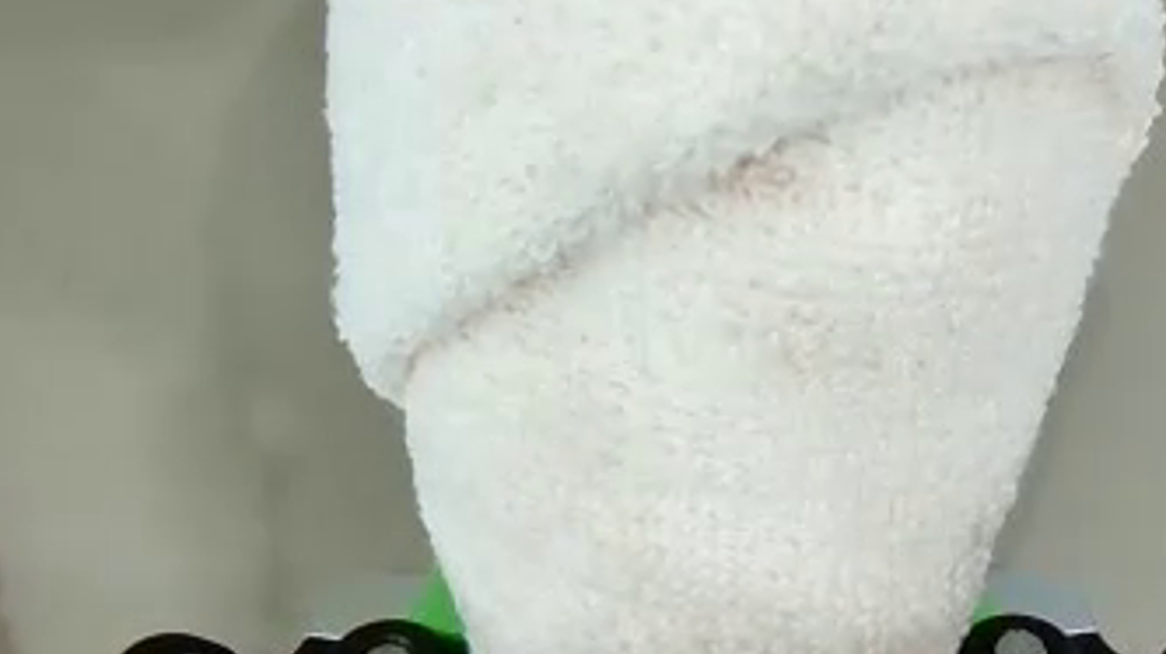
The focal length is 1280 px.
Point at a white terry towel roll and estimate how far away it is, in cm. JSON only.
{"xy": [747, 43], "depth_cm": 8.6}
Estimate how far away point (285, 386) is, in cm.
18.0
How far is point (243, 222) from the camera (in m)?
0.173
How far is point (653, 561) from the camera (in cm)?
9.9
